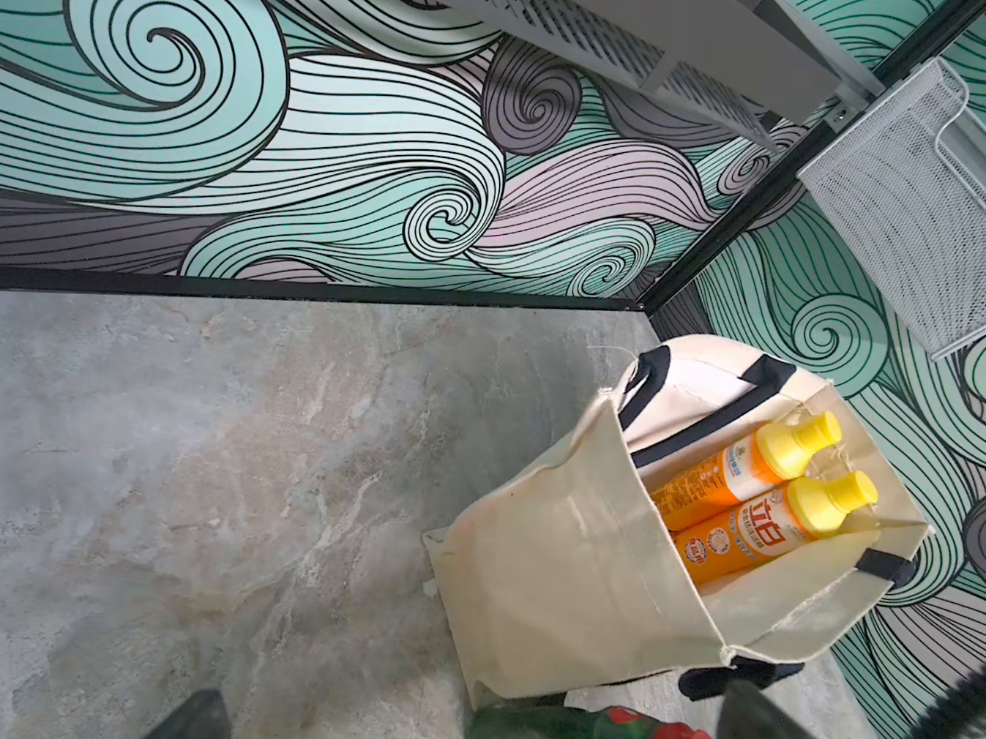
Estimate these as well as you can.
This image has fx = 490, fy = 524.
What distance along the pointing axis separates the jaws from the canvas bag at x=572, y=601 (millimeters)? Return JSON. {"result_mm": 170}
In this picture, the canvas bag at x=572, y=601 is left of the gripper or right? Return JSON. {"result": "right"}
